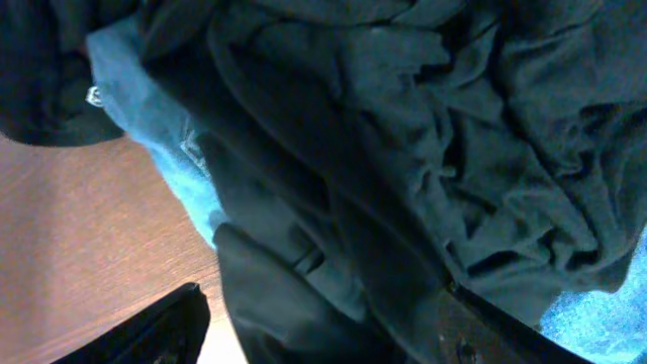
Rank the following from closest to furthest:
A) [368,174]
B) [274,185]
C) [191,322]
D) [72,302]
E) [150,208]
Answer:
[191,322]
[368,174]
[274,185]
[150,208]
[72,302]

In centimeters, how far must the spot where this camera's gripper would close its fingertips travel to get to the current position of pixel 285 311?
8.5

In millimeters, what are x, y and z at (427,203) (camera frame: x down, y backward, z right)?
(8, -121, 39)

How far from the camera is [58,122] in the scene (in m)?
0.261

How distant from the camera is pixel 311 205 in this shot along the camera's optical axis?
136mm

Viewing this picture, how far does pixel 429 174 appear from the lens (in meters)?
0.123

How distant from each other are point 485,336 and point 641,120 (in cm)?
14.7

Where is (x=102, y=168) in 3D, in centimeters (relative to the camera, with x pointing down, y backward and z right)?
(-1.1, -27.8, -18.6)

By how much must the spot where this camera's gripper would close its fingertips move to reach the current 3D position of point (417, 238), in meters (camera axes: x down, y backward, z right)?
(-0.016, -0.015, 0.033)

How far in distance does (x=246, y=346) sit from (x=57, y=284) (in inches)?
9.35

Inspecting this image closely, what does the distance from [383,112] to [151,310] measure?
0.328ft

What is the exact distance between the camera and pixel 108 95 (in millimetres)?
223

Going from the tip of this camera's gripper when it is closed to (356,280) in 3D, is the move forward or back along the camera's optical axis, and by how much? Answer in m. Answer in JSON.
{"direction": "forward", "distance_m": 0.050}

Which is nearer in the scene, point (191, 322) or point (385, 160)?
point (191, 322)

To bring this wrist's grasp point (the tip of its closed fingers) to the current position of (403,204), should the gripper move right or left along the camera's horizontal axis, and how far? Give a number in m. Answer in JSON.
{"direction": "right", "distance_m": 0.029}

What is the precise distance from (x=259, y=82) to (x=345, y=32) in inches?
1.54

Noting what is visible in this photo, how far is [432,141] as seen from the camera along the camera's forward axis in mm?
127

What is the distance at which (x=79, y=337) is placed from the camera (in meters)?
0.318

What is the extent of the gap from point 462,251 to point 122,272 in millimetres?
290

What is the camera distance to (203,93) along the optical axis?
0.132 m

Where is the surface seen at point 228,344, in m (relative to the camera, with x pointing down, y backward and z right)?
(0.141, -0.281, -0.079)

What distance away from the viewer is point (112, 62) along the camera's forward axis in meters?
0.203

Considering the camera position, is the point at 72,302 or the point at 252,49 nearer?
the point at 252,49

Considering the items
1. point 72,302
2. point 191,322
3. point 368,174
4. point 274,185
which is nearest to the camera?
point 191,322

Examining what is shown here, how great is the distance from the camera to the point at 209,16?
0.417ft

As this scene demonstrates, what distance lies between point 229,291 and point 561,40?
0.192 m
